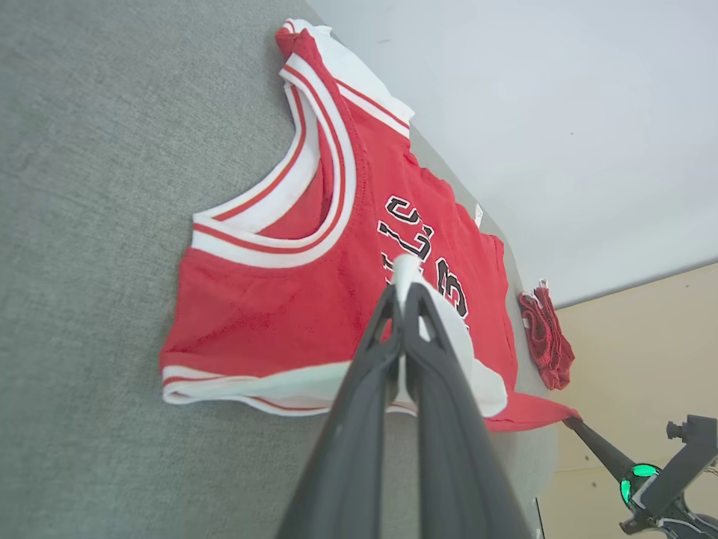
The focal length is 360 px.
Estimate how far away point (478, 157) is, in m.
0.799
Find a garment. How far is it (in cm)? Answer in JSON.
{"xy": [550, 349], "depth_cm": 60.2}
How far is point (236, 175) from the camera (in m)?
0.226
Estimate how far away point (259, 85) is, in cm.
27.1
